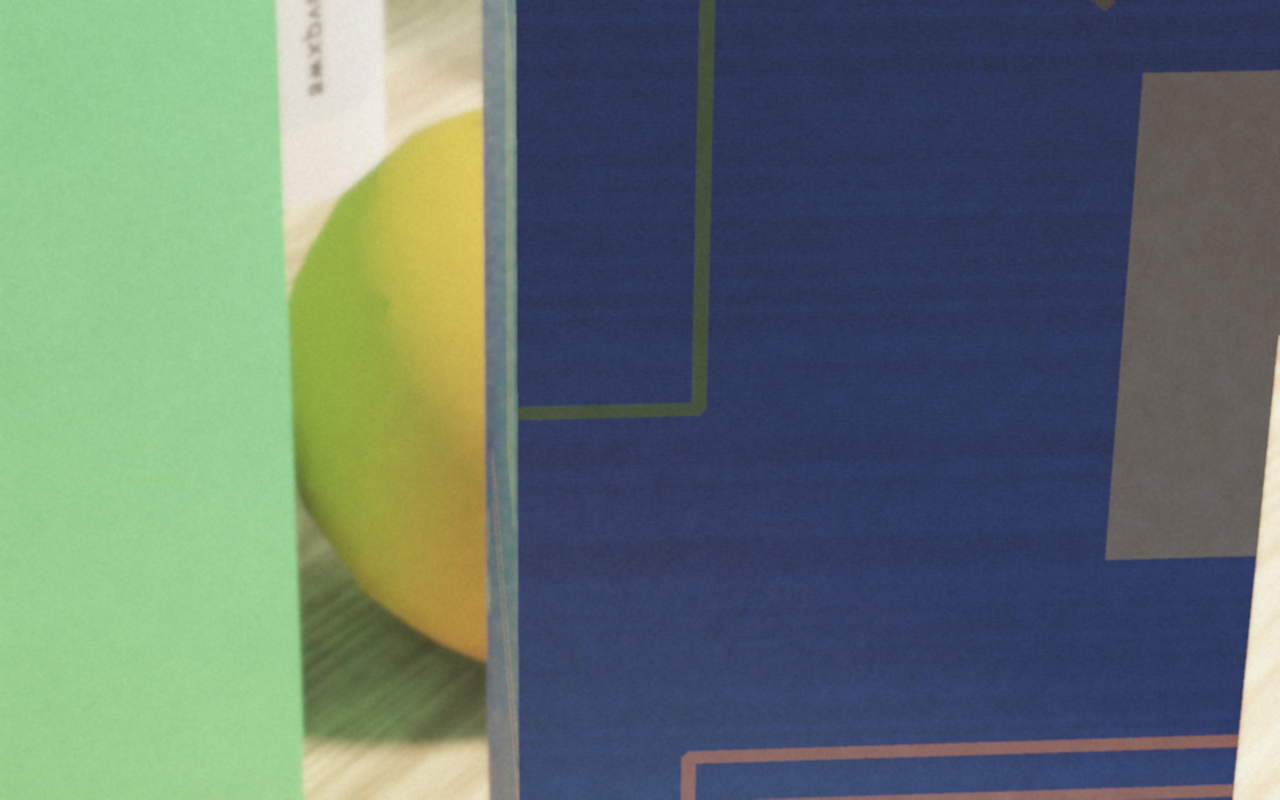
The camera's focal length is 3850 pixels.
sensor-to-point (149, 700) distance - 49.0 cm
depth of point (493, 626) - 38.2 cm
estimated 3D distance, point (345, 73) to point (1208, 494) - 38.1 cm
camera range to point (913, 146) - 30.0 cm
